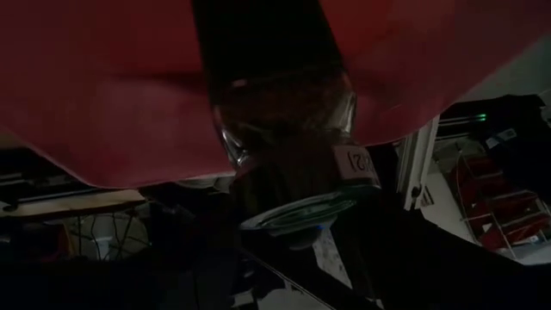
The spot at column 46, row 16 lies at roughly 5 inches from the camera.
When the spot at column 376, row 44 and the spot at column 171, row 30 are compared by camera distance, the farther is the spot at column 376, row 44.
Going straight from the spot at column 160, row 177 to the spot at column 376, row 44 covers 6 inches.
Of the two, the spot at column 504, row 229 and the spot at column 160, row 177, the farther is the spot at column 504, row 229.
The distance between the camera and the spot at column 432, row 34 comes out to 6 inches.
